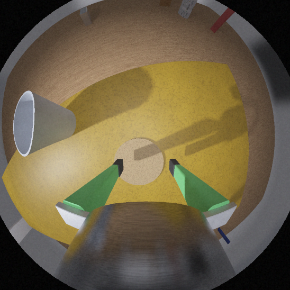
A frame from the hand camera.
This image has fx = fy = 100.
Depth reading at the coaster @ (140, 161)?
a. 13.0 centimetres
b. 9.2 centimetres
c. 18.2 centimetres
c
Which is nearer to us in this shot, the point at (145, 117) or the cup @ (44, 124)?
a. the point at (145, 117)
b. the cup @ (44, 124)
b
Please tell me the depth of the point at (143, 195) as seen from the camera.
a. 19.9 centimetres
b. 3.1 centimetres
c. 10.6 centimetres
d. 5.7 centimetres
a
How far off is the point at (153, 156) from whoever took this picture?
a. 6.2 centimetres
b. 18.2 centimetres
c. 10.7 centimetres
b
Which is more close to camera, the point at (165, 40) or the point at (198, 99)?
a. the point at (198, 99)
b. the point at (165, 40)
a
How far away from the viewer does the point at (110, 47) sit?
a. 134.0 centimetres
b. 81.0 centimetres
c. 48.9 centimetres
b
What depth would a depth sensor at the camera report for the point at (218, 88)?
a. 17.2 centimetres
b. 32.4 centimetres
a
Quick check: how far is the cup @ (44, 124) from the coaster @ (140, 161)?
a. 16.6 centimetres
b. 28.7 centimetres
a
